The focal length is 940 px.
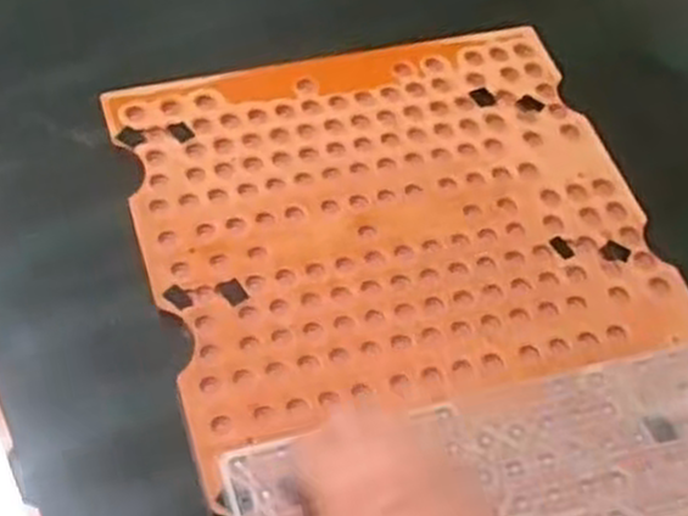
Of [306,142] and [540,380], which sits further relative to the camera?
[306,142]

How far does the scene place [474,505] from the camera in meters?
0.406

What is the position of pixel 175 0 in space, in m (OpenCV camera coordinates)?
(-0.273, -0.409, 1.468)

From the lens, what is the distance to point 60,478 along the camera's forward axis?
1.534 feet

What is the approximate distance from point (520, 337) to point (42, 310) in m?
0.277

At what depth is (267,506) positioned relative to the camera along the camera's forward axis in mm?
480

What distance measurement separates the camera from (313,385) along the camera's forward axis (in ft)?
1.712

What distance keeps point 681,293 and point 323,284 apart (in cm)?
21.8

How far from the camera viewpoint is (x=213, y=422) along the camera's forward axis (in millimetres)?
500

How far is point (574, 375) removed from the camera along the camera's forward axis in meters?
0.559

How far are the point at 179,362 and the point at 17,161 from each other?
171 millimetres

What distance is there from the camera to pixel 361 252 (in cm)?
57.2

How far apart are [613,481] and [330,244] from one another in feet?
0.662

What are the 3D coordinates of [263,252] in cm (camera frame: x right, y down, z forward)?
(-5.1, -0.3, 55.9)

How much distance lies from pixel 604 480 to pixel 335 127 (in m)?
0.268

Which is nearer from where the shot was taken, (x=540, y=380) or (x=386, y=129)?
(x=540, y=380)

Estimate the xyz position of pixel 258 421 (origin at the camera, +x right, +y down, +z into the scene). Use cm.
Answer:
(-4.8, 8.9, 50.5)

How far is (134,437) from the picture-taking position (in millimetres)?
494

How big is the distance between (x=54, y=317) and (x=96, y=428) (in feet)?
0.235

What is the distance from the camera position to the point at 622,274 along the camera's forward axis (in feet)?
1.973
